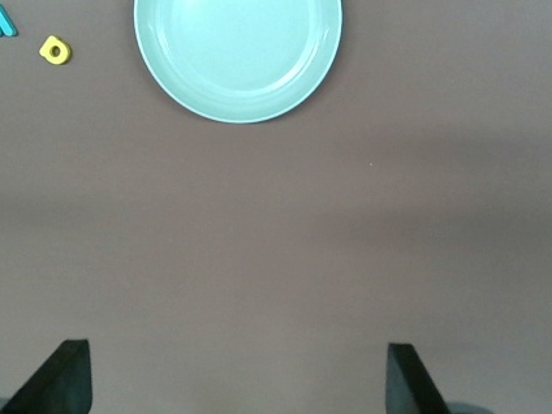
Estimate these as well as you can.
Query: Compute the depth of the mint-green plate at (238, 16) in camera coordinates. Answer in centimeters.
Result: 48.7cm
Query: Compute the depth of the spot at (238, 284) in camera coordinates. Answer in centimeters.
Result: 60.3cm
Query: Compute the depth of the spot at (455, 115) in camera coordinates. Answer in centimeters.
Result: 53.0cm
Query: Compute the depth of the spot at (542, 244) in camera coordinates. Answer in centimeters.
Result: 58.3cm
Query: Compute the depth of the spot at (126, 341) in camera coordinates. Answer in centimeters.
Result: 63.2cm
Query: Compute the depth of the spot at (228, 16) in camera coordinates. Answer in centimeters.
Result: 48.7cm
